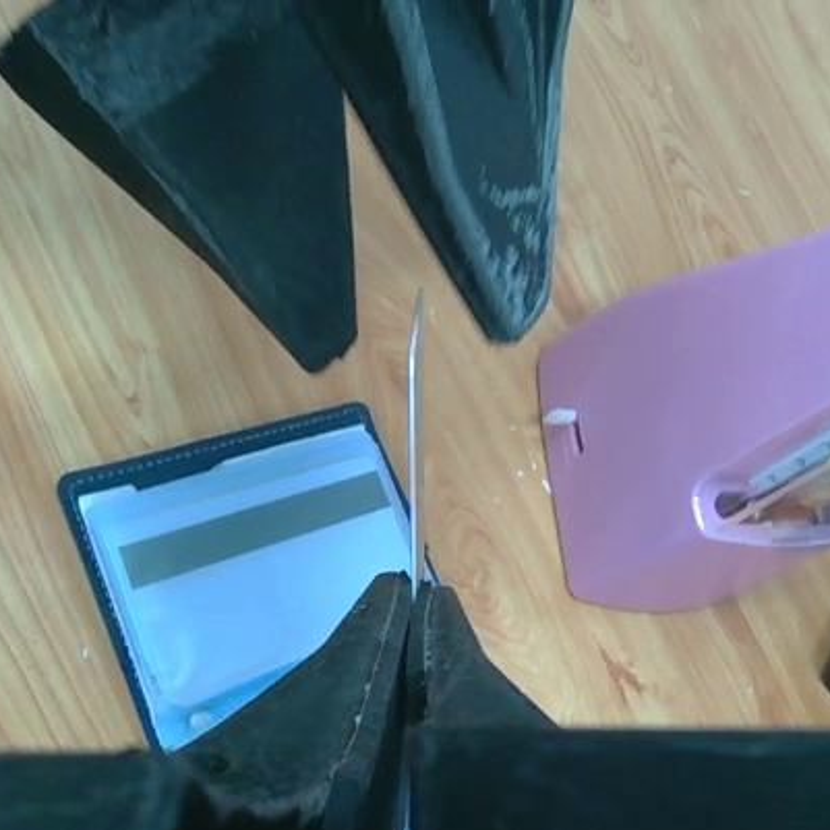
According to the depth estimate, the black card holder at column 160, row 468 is 268 mm from the camera.
